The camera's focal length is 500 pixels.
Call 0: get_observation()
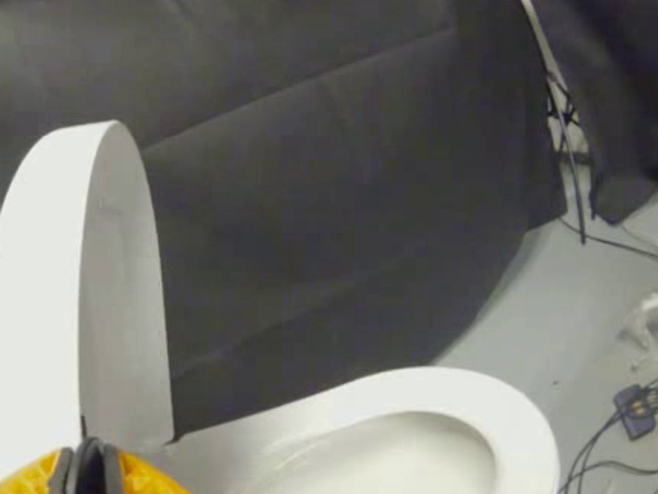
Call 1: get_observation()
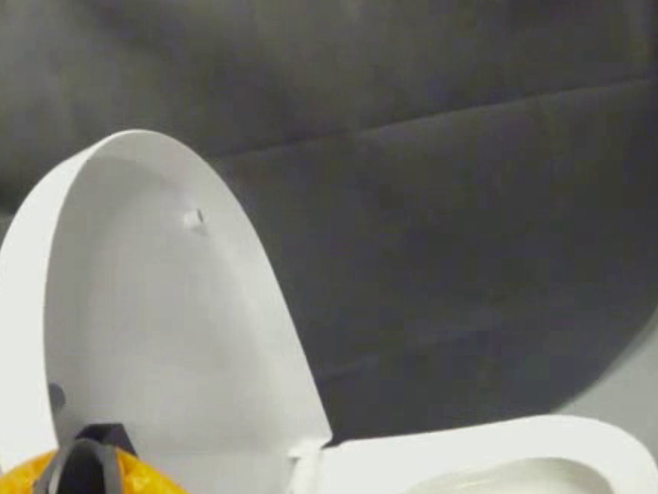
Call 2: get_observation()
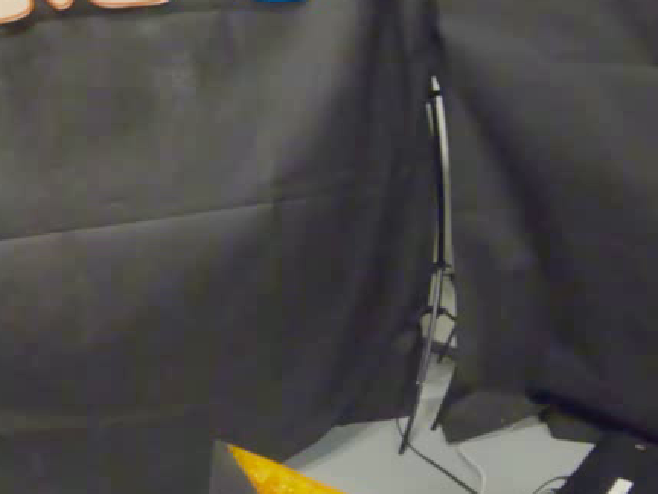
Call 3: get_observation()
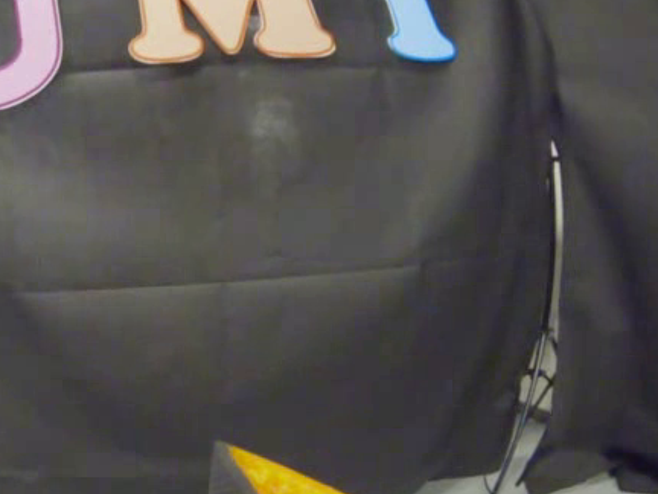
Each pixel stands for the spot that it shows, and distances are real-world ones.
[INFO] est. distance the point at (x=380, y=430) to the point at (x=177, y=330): 435 millimeters
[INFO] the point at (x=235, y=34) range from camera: 698 millimeters
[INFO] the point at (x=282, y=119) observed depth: 736 millimeters
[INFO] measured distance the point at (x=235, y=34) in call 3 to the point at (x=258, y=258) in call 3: 391 millimeters
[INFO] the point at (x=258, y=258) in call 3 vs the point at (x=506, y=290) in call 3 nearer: The point at (x=258, y=258) in call 3
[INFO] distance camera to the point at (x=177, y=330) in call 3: 687 millimeters
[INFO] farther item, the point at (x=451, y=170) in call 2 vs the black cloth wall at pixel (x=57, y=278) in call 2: The point at (x=451, y=170) in call 2
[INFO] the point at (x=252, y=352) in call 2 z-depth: 831 millimeters
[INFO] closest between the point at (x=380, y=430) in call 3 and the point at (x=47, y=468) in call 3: The point at (x=47, y=468) in call 3
